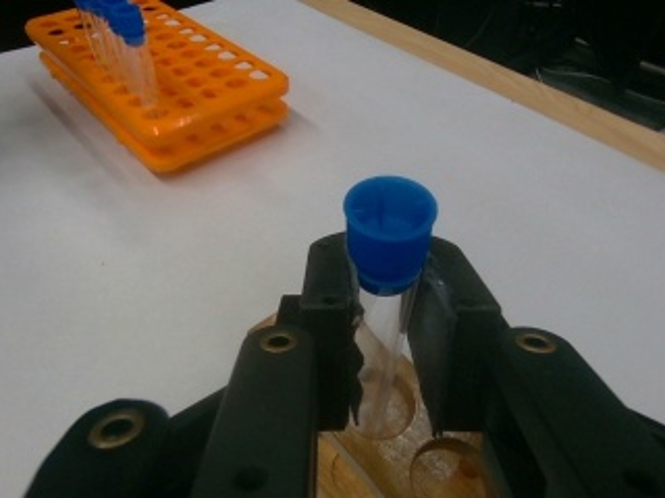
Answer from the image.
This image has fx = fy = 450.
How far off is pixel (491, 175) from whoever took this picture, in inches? approximately 13.8 in
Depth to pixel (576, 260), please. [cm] approximately 29.3 cm
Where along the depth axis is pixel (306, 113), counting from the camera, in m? approximately 0.406 m
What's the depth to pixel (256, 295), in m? approximately 0.268 m
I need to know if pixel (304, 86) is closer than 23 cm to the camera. nope
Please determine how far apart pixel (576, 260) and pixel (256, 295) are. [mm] approximately 207 mm
